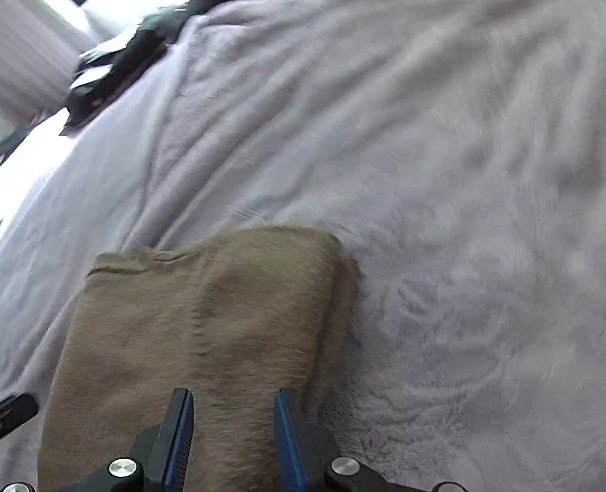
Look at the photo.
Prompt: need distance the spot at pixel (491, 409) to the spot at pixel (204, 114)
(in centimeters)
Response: 43.2 centimeters

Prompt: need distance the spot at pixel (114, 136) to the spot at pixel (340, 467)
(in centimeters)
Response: 62.9 centimeters

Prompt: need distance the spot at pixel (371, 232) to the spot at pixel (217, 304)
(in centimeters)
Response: 10.9 centimeters

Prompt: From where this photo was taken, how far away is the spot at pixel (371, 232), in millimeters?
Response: 234 millimeters

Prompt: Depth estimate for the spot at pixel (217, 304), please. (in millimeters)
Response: 195 millimeters

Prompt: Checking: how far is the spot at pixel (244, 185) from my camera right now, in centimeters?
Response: 31.7 centimeters

